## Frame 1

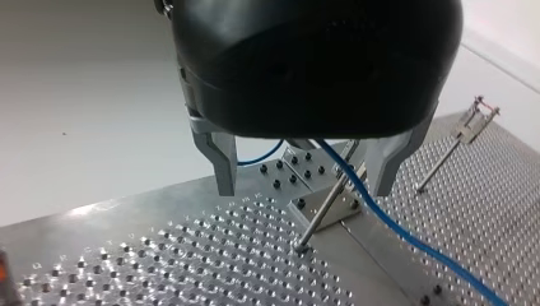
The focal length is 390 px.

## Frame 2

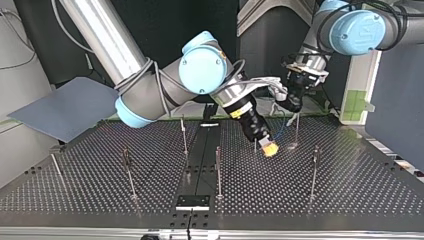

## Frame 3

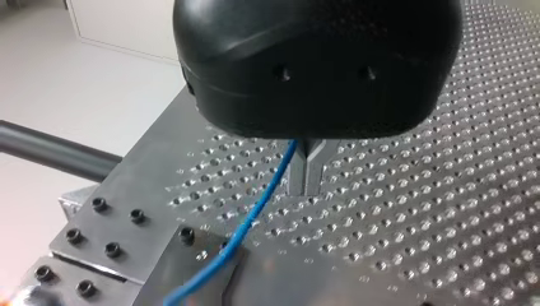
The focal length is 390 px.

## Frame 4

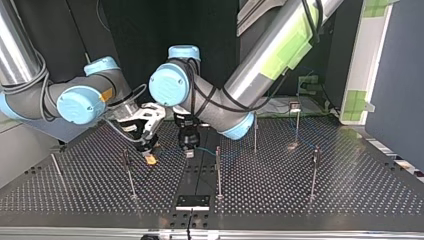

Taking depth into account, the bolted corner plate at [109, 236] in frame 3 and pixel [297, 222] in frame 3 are 13.7 cm apart.
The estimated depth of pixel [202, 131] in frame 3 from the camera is 36.2 cm.
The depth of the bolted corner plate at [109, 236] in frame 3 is 27.3 cm.
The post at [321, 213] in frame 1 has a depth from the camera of 40.0 cm.
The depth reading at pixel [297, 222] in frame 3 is 30.1 cm.
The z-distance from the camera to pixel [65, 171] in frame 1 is 131.4 cm.
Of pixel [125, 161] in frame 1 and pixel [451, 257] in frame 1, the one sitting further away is pixel [125, 161] in frame 1.
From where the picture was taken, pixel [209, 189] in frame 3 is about 31.5 cm away.
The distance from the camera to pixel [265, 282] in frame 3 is 26.3 cm.
